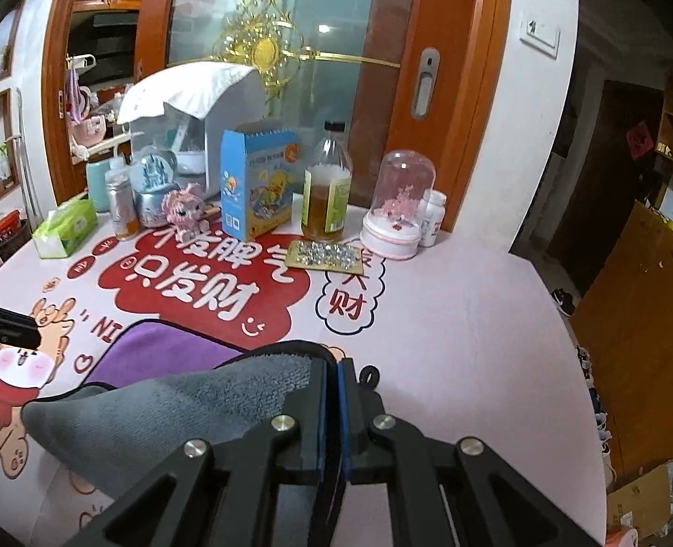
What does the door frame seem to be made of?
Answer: Wood
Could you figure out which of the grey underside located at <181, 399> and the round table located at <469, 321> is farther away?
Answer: round table
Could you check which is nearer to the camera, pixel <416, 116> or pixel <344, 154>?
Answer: pixel <344, 154>
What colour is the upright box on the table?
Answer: Blue
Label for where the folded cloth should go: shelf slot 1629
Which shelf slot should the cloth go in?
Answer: Slot 1629
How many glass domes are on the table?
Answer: One
